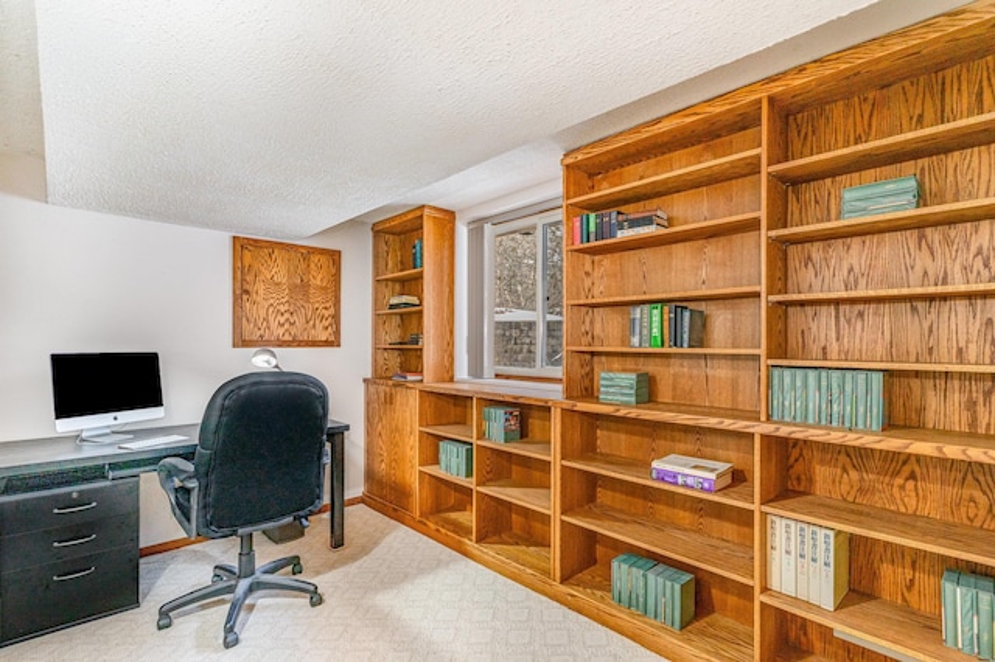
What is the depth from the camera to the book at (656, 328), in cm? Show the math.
Edges: (656, 303), (656, 348)
True span parallel to the image plane: about 19.9 cm
Span in the image = 348 - 303 = 45 px
Focal length: about 490 px
Depth = focal length * true span / span in the image = 490 * 19.9 / 45 = 216.7 cm
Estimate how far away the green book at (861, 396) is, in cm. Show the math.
Edges: (861, 370), (860, 429)
True span parallel to the image plane: about 19.5 cm
Span in the image = sqrt((861 - 860)^2 + (429 - 370)^2) = 59 px
Depth = focal length * true span / span in the image = 490 * 19.5 / 59 = 161.9 cm
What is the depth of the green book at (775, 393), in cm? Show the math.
Edges: (776, 366), (776, 420)
True span parallel to the image plane: about 19.8 cm
Span in the image = 420 - 366 = 54 px
Depth = focal length * true span / span in the image = 490 * 19.8 / 54 = 179.7 cm
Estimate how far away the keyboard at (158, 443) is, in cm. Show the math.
Edges: (119, 448), (188, 436)
True span parallel to the image plane: about 36.6 cm
Span in the image = sqrt((188 - 119)^2 + (448 - 436)^2) = 70 px
Depth = focal length * true span / span in the image = 490 * 36.6 / 70 = 256.2 cm
